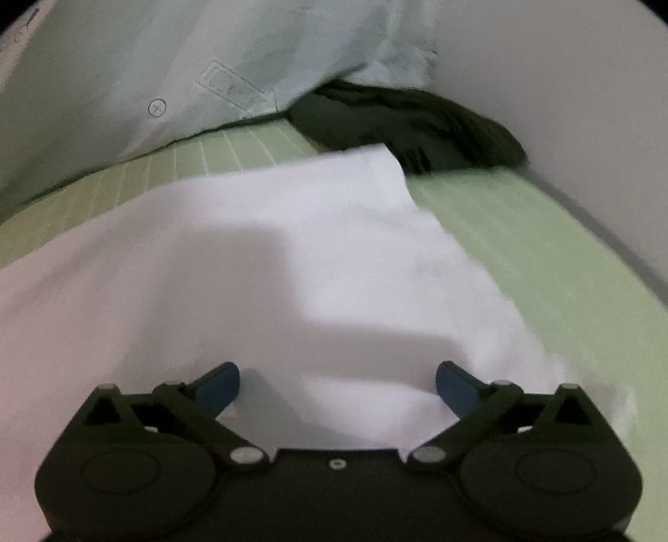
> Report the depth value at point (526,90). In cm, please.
Roughly 30.3 centimeters from the viewpoint.
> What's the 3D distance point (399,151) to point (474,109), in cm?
About 24.7 centimeters, straight-line.
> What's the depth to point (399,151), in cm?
Estimated at 28.2 centimeters.
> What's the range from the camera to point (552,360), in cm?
Looks like 16.1 centimeters.
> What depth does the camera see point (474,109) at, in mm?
Around 401 millimeters.
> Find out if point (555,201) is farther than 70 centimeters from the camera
no
